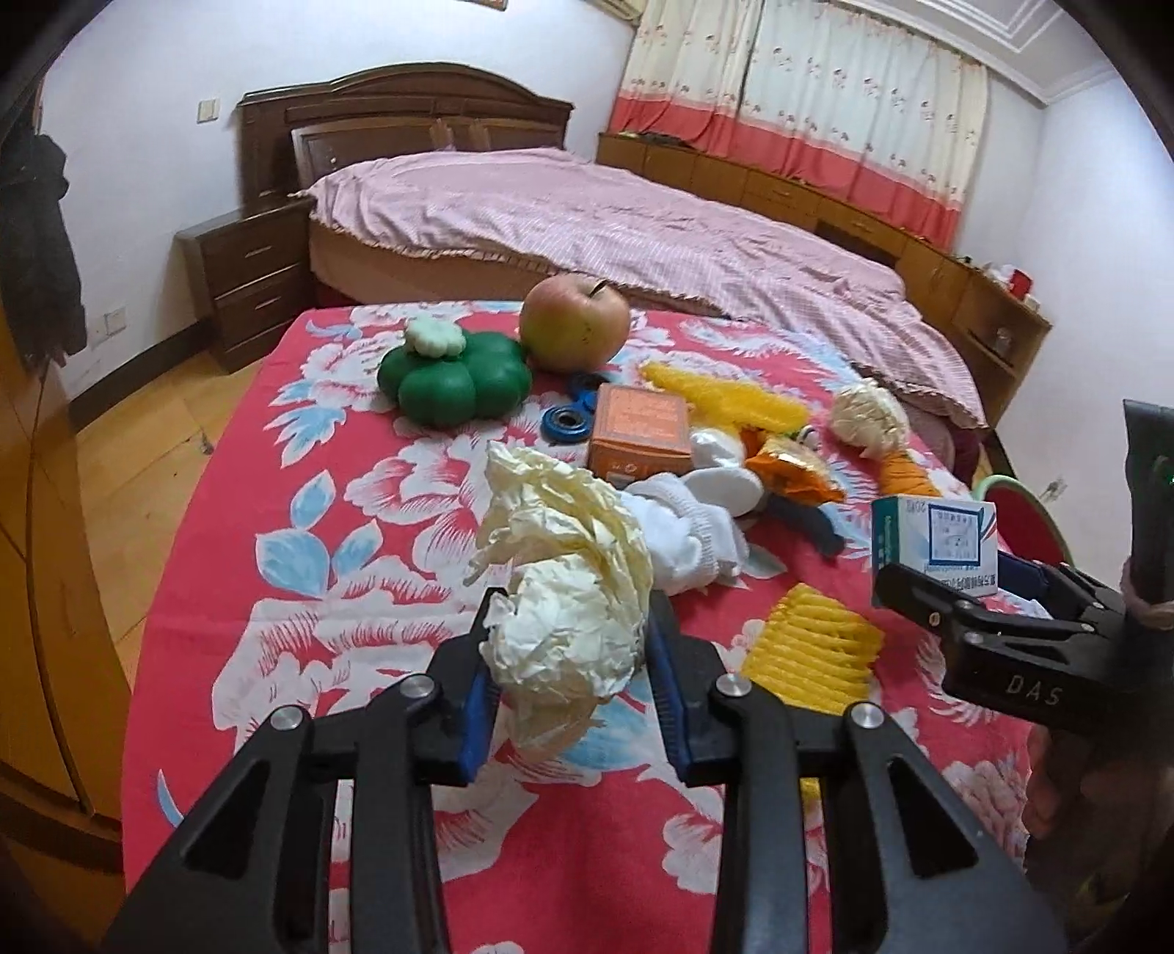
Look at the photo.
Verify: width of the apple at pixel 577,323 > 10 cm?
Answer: no
